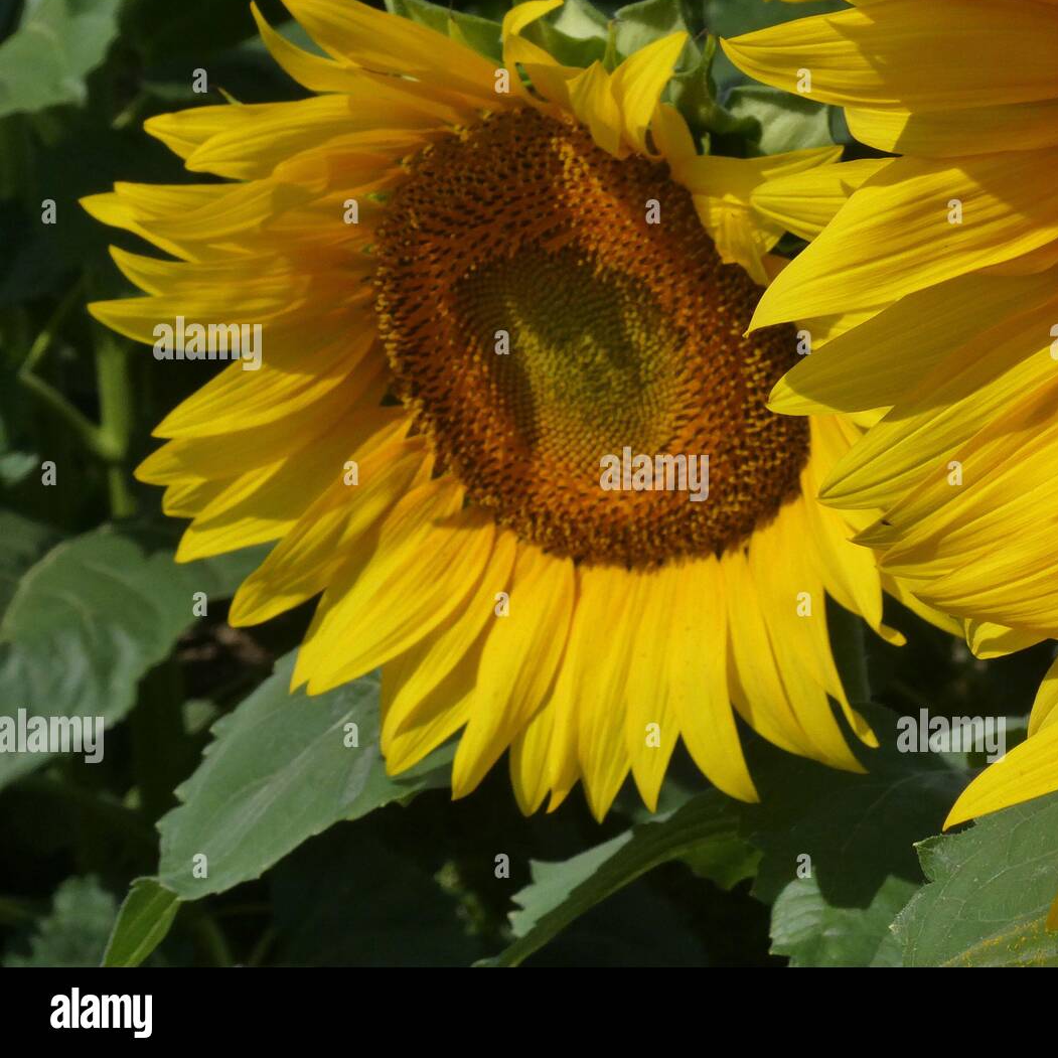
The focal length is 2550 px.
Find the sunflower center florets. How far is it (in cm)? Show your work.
Location: (583, 344)
Edges: (426, 148), (736, 542)
Size in the image = √((736 - 426)² + (542 - 148)²) = 501 px
True size ≈ 13.5 cm
Depth = focal length × true size / size in the image = 2550 × 13.5 / 501 = 68.7 cm
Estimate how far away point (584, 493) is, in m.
0.71
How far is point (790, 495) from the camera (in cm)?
67.4
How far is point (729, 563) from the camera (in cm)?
68.8
